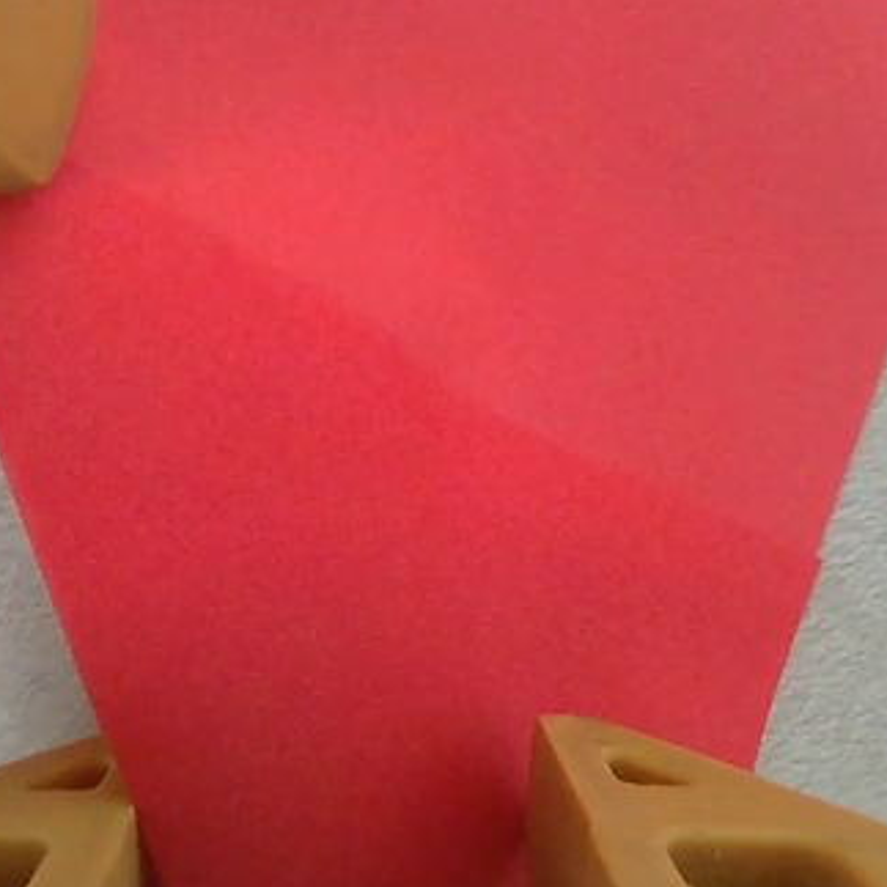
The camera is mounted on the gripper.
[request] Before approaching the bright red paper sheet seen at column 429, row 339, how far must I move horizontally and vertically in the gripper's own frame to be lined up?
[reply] It's 0.6 centimetres to the right and 3.0 centimetres up.
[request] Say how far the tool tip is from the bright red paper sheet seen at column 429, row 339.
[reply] My estimate: 3.9 centimetres.
